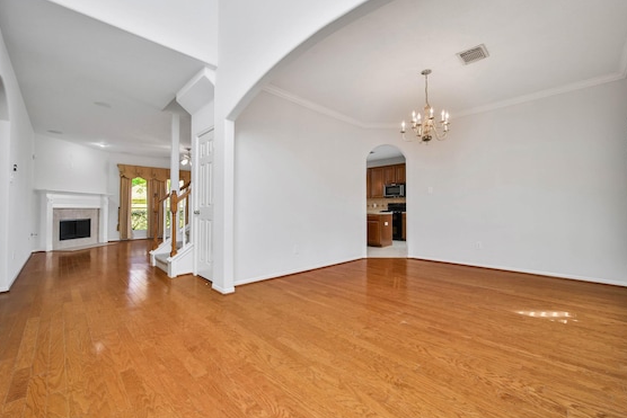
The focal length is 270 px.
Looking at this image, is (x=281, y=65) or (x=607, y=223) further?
(x=607, y=223)

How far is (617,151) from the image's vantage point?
3.42 m

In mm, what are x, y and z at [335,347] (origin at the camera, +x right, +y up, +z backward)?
(160, -993, -1983)

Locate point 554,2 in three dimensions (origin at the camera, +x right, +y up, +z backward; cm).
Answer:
(200, 171, -219)

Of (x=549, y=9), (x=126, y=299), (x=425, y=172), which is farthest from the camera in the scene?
(x=425, y=172)

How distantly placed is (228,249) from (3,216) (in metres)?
2.67

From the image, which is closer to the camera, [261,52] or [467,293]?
[261,52]

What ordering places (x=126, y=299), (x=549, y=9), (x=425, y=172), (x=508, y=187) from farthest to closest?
(x=425, y=172) → (x=508, y=187) → (x=126, y=299) → (x=549, y=9)

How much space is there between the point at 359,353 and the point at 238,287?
1.95 m

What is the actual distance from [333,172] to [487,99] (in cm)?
268

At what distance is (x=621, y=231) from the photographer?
135 inches

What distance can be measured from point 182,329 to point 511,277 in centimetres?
420

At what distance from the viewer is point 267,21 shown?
2578 mm

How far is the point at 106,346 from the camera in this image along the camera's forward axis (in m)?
2.00

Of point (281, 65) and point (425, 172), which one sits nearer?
point (281, 65)

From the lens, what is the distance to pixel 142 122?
556 cm

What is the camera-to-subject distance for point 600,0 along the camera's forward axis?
2.16 meters

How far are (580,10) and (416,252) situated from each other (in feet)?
12.9

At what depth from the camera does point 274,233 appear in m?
3.90

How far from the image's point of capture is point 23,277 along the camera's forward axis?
3.96m

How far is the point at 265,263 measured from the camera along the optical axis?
3793 mm

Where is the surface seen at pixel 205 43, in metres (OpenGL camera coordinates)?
(-1.27, 1.96, -3.19)

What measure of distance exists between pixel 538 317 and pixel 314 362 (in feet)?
7.09
